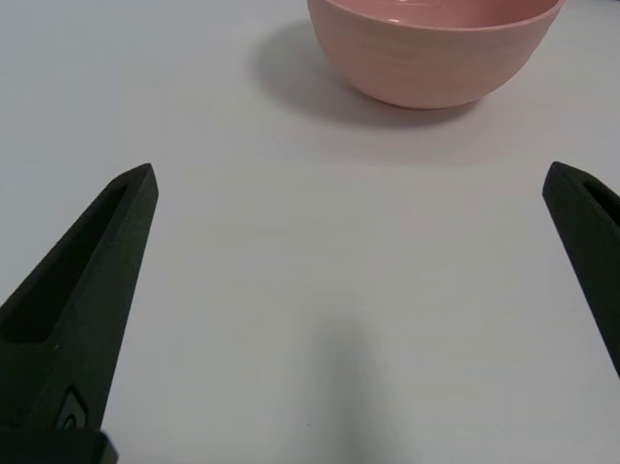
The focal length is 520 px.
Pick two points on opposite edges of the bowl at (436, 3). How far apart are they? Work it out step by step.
True size ~ 12.6 cm
Edges: (311, 20), (552, 20)
Apparent size = 552 - 311 = 241 px
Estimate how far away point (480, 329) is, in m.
0.21
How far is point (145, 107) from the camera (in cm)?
32.3
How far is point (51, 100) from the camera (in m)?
0.33
